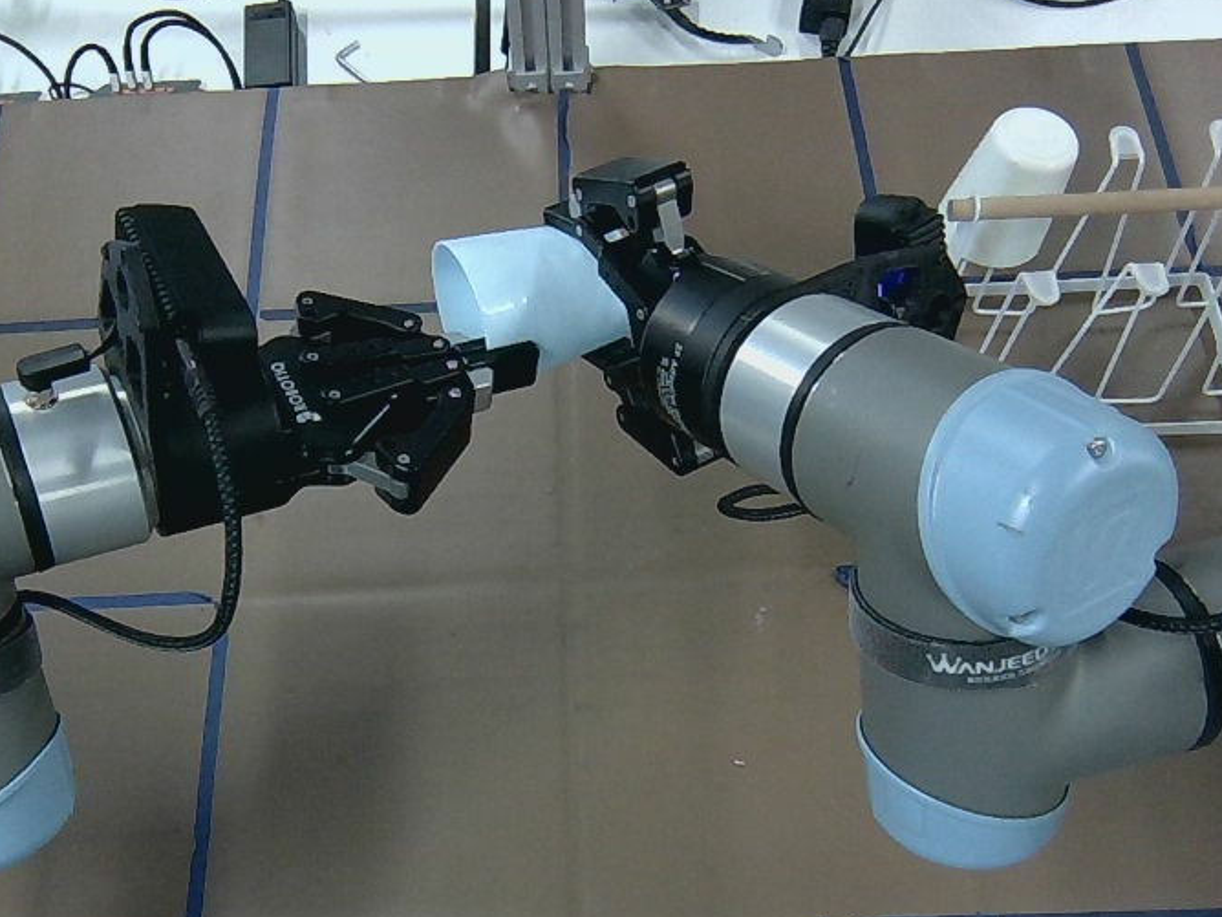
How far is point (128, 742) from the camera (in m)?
0.860
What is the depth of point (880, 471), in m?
0.408
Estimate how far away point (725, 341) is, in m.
0.489
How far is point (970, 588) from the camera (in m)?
0.387
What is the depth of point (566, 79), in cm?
105.2
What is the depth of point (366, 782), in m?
0.834
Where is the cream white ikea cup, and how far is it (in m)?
(1027, 151), 0.817 m
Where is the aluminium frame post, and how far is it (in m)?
(549, 55), 1.036 m
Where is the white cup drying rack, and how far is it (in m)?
(1215, 334), 0.925 m
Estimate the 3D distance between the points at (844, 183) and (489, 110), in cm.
29.9
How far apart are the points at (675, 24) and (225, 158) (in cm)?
45.1
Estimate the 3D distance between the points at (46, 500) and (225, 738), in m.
0.393
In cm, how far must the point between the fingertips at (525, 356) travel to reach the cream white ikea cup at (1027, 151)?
42.5
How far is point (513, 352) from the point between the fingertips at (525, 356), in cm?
1.6
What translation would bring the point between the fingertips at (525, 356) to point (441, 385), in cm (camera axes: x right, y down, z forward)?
-3.7, 1.9, -3.2
